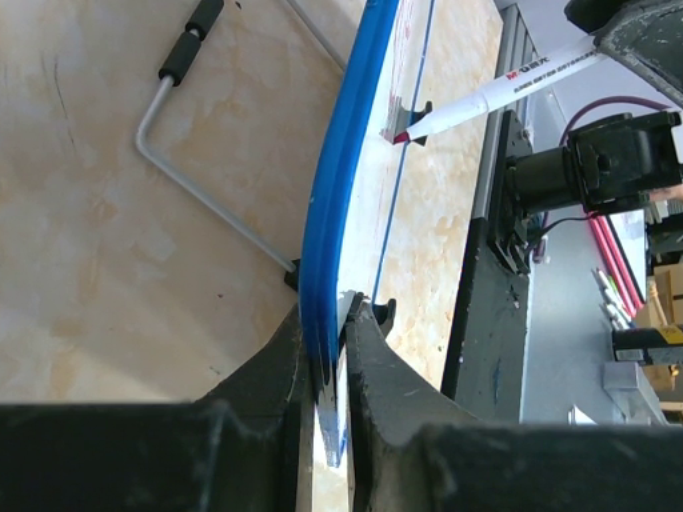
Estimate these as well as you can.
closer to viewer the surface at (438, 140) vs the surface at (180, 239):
the surface at (180, 239)
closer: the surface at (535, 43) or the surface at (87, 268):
the surface at (87, 268)
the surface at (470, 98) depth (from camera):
0.20 meters
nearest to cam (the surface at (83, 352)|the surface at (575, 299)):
the surface at (83, 352)
